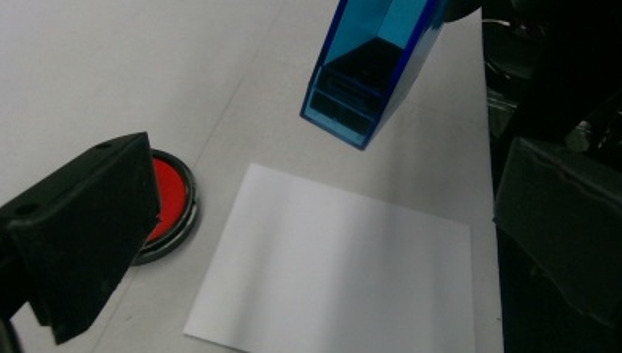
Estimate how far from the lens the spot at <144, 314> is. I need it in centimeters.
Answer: The spot at <144, 314> sits about 16.6 cm away.
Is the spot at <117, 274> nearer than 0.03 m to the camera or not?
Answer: no
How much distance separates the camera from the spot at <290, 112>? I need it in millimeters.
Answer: It's about 252 mm away.
